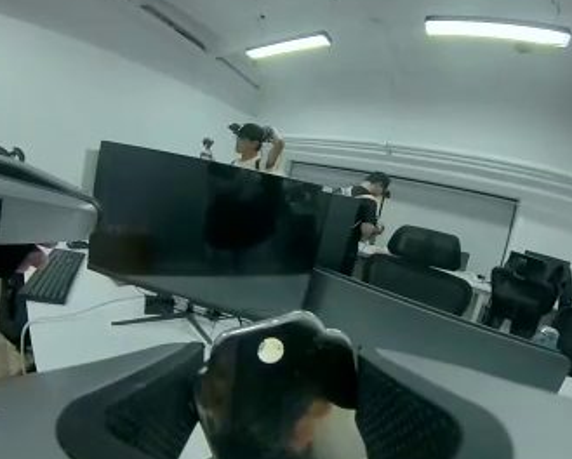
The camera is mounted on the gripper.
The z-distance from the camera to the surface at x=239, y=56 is one hundred sixty inches.
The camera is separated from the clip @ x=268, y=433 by three inches.
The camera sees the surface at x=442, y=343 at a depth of nineteen inches.
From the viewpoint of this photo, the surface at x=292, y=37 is ninety-eight inches away.
